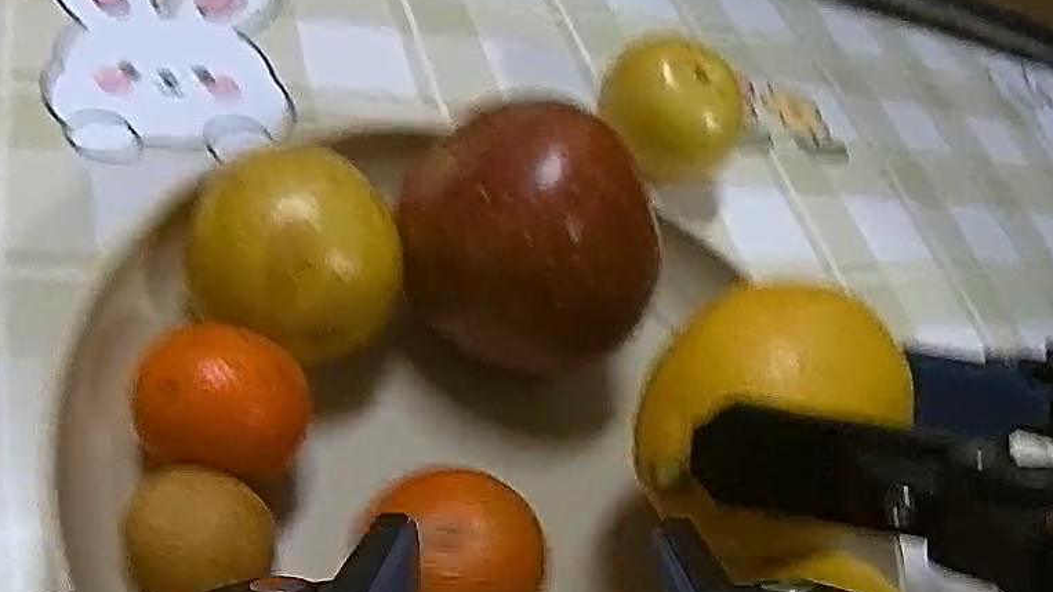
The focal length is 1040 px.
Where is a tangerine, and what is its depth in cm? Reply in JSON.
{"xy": [220, 395], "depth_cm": 18.1}
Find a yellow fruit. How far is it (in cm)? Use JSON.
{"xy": [289, 239], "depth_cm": 19.9}
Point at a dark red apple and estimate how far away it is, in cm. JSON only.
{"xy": [527, 214], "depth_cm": 21.4}
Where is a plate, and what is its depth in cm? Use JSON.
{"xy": [405, 407], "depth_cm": 23.6}
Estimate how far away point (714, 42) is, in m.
0.412
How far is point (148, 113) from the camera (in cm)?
26.3
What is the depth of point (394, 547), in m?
0.130
